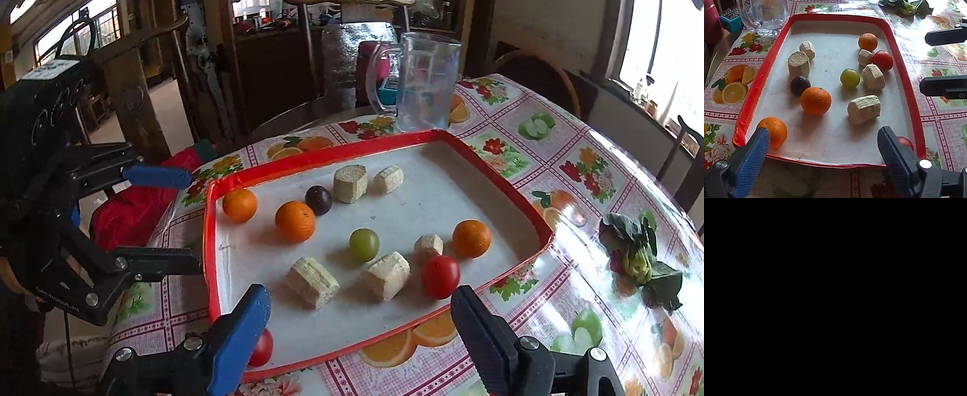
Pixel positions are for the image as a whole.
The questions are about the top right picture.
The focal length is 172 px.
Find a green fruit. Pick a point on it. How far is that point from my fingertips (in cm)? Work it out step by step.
Where the fingertips would meet: pixel (822, 127), depth ≈ 13.1 cm
Green fruit: pixel (849, 77), depth ≈ 23.0 cm
Forward = object depth − fingertip depth = 23.0 − 13.1 = 9.9 cm
Right of the fingertips ≈ 3.7 cm
Down from the fingertips ≈ -4.2 cm
Distance = √(forward² + right² + down²) = √(9.9² + 3.7² + (-4.2)²) = 11.4 cm
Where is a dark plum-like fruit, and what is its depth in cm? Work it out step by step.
Location: (800, 85)
Edges: (791, 92), (806, 78)
Span in the image = √((806 − 791)² + (92 − 78)²) = 21 px
Actual span ≈ 2.7 cm
Distance = focal length × actual span / span in the image = 172 × 2.7 / 21 = 22.1 cm
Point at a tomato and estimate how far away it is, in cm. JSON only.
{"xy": [883, 60], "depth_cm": 25.1}
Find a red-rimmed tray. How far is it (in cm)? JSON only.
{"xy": [753, 86], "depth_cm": 21.1}
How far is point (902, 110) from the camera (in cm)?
21.3
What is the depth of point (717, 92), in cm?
24.3
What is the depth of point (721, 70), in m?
0.281
